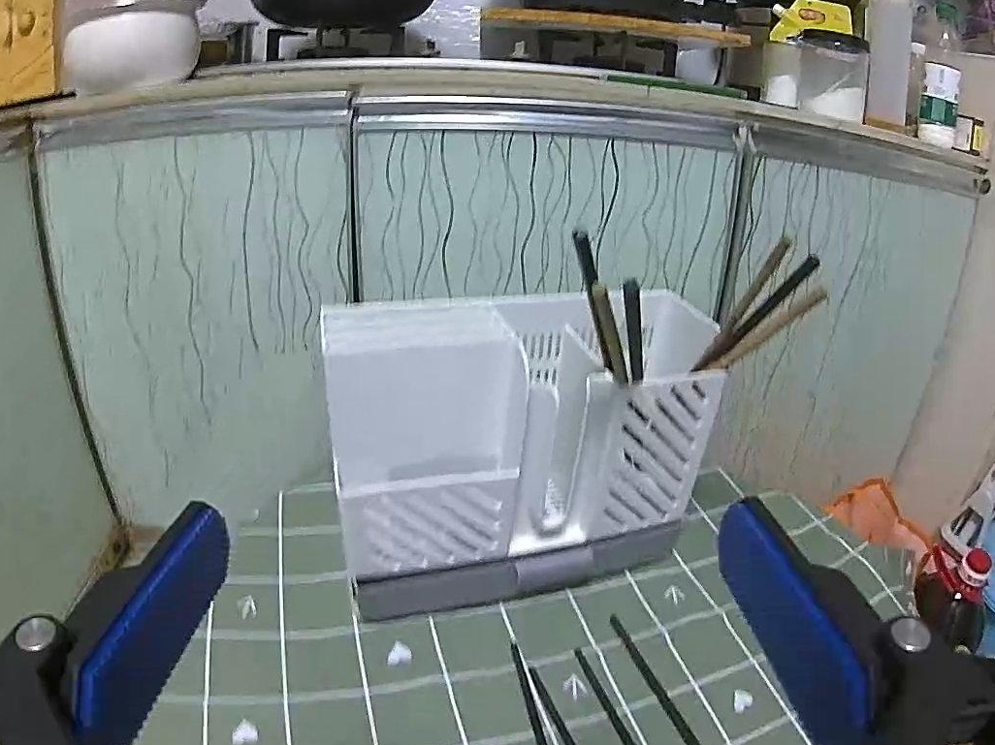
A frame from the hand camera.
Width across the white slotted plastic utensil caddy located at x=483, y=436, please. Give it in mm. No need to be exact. Approx. 166 millimeters.
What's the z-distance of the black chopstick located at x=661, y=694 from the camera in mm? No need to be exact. Approx. 302 millimeters.
